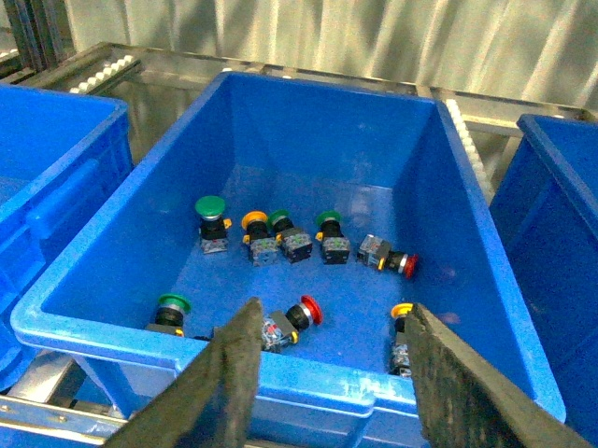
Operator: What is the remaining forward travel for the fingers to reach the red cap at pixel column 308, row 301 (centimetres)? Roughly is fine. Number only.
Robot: 26
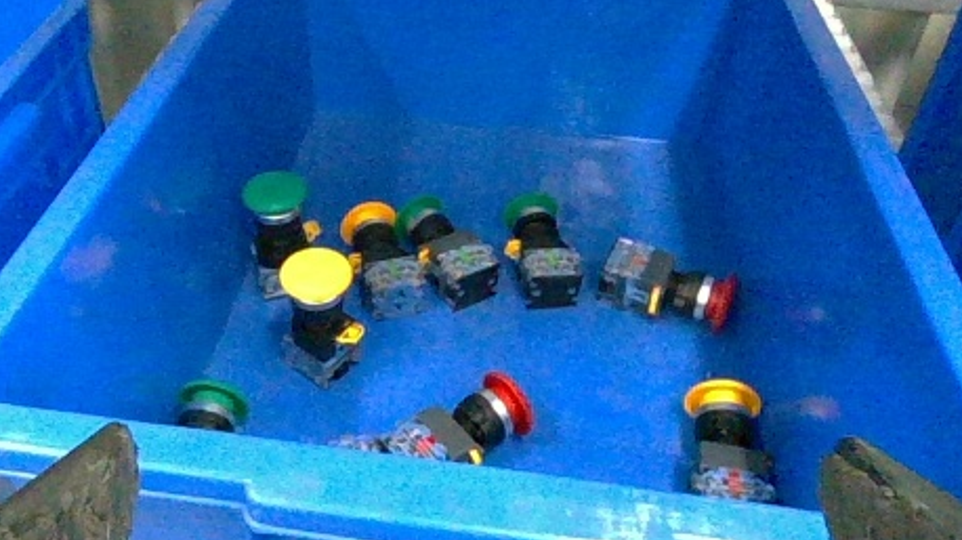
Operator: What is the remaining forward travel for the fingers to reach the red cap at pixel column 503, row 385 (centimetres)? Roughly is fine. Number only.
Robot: 28
